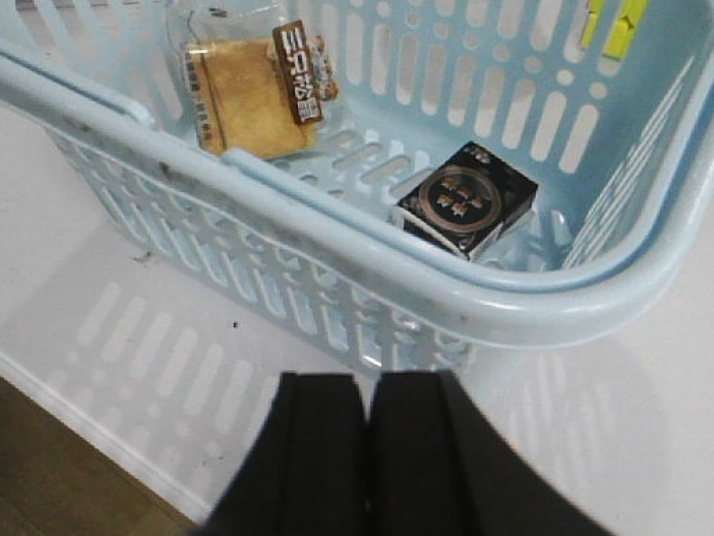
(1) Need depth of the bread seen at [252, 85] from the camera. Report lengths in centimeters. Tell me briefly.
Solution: About 40.7 centimeters from the camera.
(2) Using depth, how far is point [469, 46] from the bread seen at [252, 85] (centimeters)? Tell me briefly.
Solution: Just about 13.0 centimeters.
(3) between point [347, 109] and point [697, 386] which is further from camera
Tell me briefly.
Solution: It's point [347, 109].
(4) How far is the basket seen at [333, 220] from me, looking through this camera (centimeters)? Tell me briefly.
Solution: I'd say 21.3 centimeters.
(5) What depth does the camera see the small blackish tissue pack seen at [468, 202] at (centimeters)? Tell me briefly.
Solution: Roughly 40.1 centimeters from the viewpoint.
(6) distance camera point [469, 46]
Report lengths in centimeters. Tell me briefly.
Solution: About 39.0 centimeters from the camera.
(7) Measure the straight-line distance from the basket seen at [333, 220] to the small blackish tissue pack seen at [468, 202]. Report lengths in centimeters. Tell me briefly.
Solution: My estimate is 20.3 centimeters.
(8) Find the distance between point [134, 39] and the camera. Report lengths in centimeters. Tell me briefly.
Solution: The depth is 38.3 centimeters.
